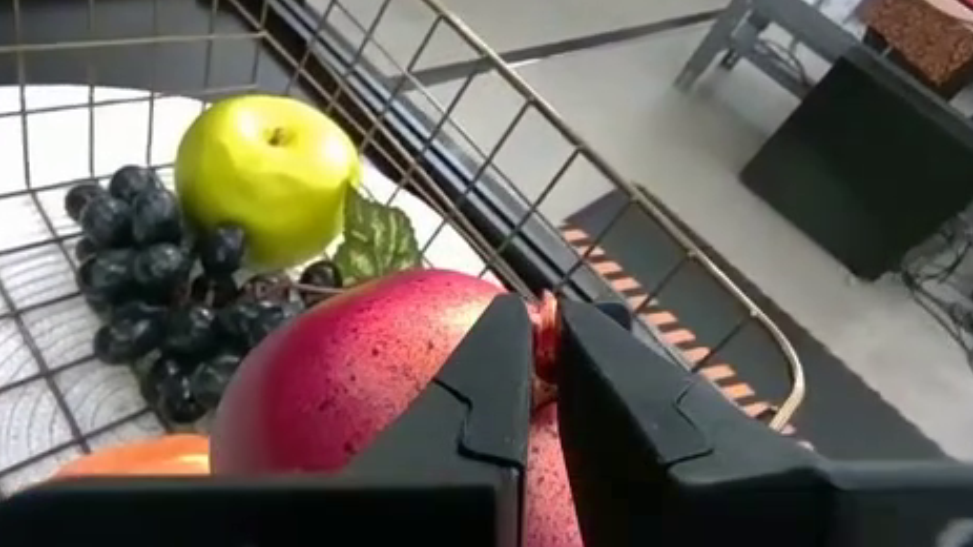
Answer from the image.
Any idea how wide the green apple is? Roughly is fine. 3 inches
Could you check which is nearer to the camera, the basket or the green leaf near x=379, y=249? the green leaf
